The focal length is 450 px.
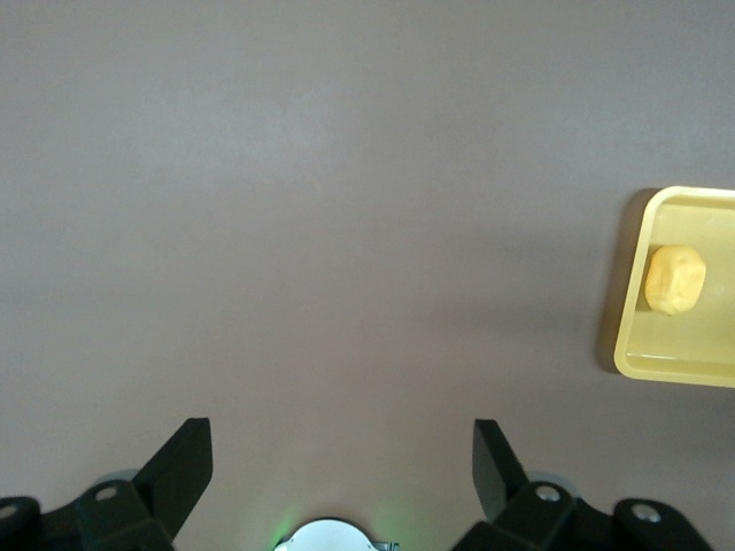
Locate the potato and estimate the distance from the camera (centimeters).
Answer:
(673, 280), 55.2 centimeters

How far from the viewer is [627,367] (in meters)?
0.601

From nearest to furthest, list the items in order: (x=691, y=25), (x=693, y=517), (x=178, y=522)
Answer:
(x=178, y=522) < (x=691, y=25) < (x=693, y=517)

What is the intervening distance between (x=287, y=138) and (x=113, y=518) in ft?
1.778

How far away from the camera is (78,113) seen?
1.932 ft

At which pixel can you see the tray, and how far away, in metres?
[678,366], 0.611 metres

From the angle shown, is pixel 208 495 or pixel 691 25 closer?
pixel 691 25

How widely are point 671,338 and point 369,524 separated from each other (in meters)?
0.524

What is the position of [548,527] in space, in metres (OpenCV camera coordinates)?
(0.037, 0.052, 0.092)

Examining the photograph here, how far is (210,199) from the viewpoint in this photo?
60.2 cm

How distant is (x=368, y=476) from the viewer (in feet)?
2.227

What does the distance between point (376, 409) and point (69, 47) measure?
2.088 ft

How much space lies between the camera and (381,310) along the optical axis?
0.622m

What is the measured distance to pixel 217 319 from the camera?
2.097 ft

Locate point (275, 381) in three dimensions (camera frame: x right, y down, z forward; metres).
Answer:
(-0.141, 0.149, 0.655)

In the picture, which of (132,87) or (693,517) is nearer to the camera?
(132,87)

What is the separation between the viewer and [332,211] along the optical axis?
0.597 meters

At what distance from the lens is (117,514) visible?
9.6cm

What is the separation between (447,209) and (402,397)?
277mm
